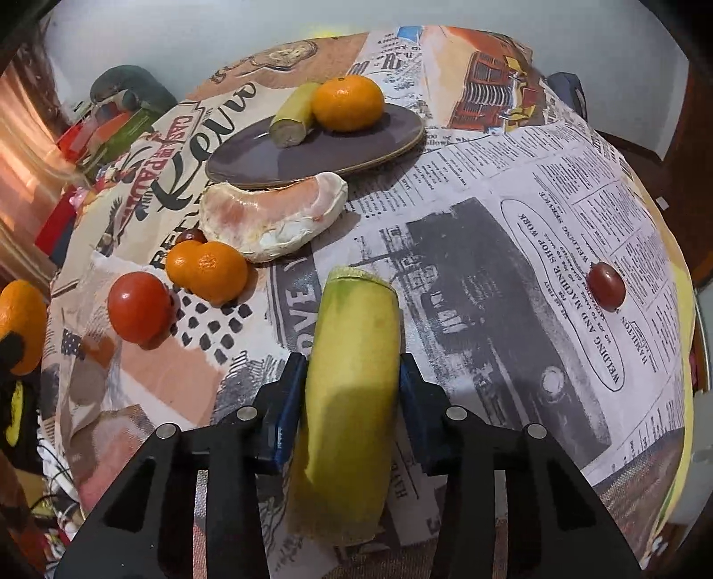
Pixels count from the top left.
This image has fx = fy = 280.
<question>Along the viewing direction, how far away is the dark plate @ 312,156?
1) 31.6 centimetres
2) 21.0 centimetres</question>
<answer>2)</answer>
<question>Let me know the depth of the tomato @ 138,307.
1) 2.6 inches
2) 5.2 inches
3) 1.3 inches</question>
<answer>2)</answer>
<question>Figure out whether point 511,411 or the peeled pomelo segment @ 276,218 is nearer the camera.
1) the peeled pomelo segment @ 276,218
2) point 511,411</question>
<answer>2)</answer>
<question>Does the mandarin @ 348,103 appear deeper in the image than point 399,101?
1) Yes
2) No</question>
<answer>2)</answer>
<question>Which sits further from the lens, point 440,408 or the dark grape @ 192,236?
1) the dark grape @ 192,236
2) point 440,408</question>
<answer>1)</answer>
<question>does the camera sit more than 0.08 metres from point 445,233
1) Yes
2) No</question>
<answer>1)</answer>
